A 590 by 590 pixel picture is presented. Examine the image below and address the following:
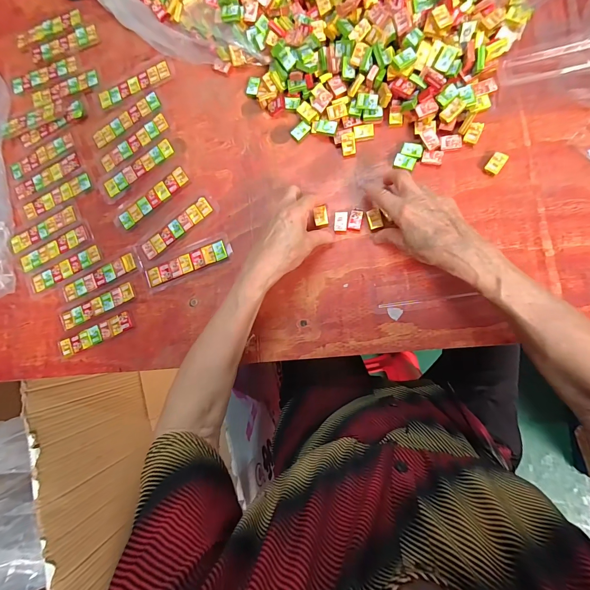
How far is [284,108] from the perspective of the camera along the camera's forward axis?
0.423 metres

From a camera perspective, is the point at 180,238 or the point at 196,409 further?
the point at 180,238

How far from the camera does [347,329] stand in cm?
39.9

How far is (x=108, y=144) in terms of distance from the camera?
473 mm

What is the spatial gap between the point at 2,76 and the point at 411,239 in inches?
28.17

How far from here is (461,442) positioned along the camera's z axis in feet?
1.319

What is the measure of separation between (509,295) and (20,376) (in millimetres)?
667

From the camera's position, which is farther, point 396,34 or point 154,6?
point 154,6

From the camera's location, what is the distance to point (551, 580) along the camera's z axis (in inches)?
7.23

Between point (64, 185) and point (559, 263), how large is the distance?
694mm

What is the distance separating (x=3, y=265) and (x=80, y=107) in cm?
27.7

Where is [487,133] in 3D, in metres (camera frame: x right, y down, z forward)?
(0.239, -0.201, 0.382)

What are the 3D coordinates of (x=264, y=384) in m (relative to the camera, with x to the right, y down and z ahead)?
(-0.066, 0.190, 0.654)

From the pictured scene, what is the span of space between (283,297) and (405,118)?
0.926ft

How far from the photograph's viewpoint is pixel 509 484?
0.275 metres

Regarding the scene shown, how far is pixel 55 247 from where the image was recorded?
0.474 metres

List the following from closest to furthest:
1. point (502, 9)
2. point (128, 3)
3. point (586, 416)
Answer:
point (586, 416) < point (502, 9) < point (128, 3)

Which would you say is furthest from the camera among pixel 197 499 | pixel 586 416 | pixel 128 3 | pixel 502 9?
pixel 128 3

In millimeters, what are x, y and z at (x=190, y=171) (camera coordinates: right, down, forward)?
(-153, -181, 449)

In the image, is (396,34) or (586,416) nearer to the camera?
(586,416)

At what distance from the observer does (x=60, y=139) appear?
49.2 cm

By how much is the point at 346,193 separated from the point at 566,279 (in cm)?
28.1

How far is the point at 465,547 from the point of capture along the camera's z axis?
0.731 feet
